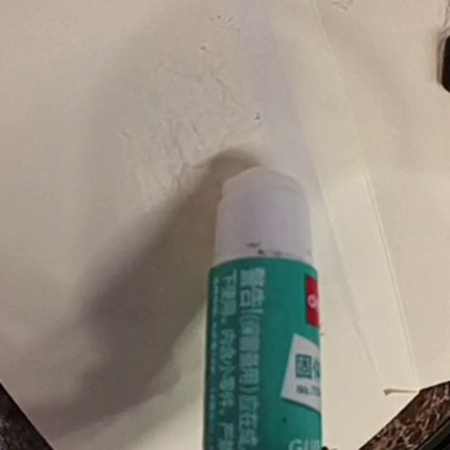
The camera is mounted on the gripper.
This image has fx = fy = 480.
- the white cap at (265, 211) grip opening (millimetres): 18
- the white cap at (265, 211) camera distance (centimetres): 9.3
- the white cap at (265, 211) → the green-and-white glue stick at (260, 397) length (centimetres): 3.5
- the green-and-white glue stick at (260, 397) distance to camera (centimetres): 7.8
